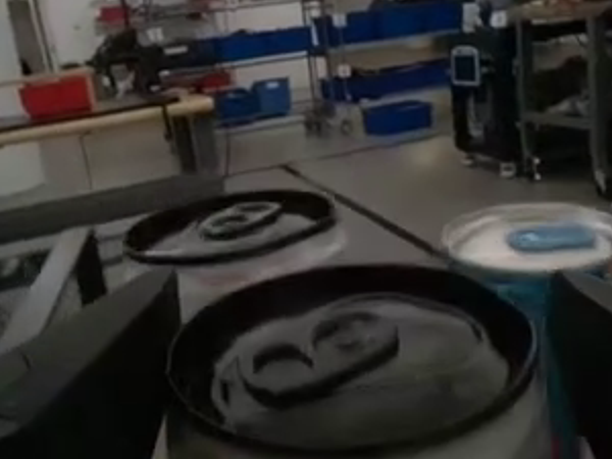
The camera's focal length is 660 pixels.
Depth of the blue-tabbed can at (537, 241) from the viewer (metres)?
=> 0.2 meters
Depth to the spot at (398, 174), please. In metres, please.
=> 4.0 meters
How far is the spot at (274, 156) from where the picture was taken (metres)?
=> 4.8 meters
What distance separates the spot at (331, 96) from the camera (metres)?
=> 5.0 meters
What's the depth to the spot at (164, 1) (metres)?
=> 4.5 meters
Find out if the dark-topped can at (237, 231) is farther than 0.4 meters from the camera
Reply YES or NO.
=> NO
